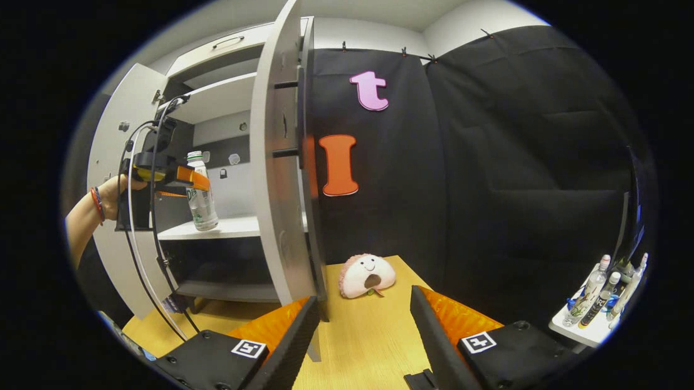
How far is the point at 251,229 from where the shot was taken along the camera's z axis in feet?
1.278

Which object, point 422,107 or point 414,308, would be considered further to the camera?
point 422,107

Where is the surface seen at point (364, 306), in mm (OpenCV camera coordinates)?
(51, 392, 526)

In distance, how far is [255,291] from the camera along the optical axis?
43.7 centimetres

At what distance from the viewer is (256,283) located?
484 millimetres

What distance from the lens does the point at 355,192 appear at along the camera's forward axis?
87.7cm

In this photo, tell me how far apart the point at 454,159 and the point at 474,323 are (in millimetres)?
972

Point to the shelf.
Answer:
[226,227]

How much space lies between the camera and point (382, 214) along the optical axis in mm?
899

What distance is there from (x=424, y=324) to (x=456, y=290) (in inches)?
41.25

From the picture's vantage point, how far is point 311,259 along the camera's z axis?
1.391 feet

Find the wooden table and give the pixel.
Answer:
(363, 361)

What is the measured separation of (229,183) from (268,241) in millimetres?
620

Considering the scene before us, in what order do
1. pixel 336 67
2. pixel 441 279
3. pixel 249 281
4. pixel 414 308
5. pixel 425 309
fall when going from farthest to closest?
1. pixel 441 279
2. pixel 336 67
3. pixel 249 281
4. pixel 414 308
5. pixel 425 309

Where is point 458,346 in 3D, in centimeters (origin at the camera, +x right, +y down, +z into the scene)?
(4.9, 7.6, 5.3)

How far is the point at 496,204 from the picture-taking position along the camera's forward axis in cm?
68.0

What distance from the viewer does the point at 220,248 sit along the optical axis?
0.676 meters

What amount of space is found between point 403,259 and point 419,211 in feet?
0.930

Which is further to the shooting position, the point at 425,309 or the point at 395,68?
the point at 395,68

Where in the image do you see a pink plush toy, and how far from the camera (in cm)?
(367, 274), 59.1 cm
